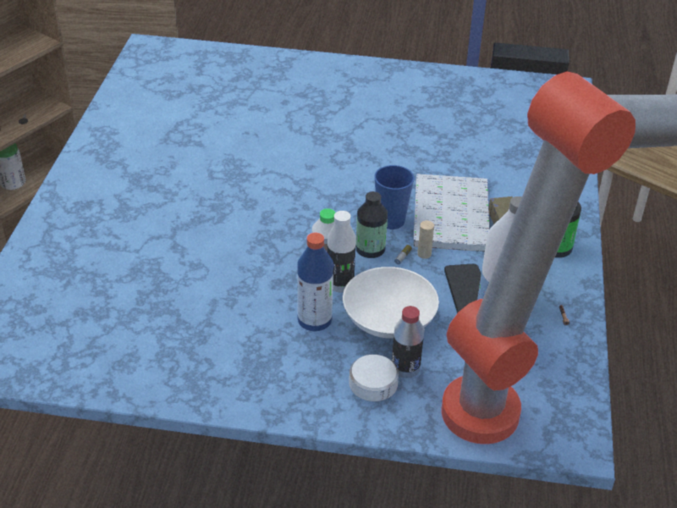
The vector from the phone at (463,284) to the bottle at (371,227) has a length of 0.21 m.
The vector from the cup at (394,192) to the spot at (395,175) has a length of 0.07 m.
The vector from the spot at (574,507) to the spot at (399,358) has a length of 1.06 m.
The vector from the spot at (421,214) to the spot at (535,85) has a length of 0.61 m.
